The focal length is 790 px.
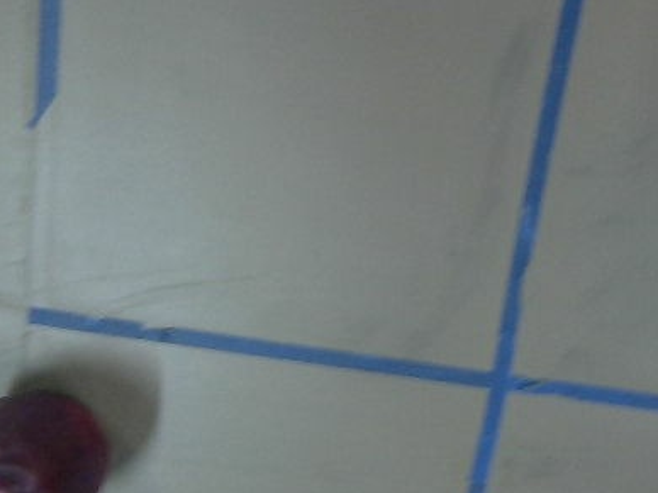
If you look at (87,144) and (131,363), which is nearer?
(87,144)

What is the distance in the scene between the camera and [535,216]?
0.389 m

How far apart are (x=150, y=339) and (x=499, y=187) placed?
0.650 ft

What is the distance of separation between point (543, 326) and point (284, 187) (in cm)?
15.2

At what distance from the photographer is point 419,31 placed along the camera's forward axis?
0.370 metres

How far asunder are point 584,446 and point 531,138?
0.173 metres

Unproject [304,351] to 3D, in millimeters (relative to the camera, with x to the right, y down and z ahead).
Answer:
(-13, 55, 419)

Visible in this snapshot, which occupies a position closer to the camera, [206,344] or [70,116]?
[70,116]

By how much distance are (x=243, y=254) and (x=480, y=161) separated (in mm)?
129

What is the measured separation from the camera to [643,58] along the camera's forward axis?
36.4 cm

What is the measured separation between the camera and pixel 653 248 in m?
0.389

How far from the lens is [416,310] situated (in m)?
0.408

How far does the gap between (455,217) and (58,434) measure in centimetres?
22.1

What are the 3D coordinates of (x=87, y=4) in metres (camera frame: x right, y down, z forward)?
(-0.112, -0.113, 0.379)

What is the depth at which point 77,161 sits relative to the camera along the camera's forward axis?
0.400 meters

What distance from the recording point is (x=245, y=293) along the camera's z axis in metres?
0.413

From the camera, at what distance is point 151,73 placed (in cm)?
38.5

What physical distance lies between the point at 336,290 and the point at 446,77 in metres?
0.121

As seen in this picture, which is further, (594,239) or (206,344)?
(206,344)

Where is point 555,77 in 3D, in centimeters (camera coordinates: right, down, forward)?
(10.8, -8.1, 37.0)

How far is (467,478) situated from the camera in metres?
0.433
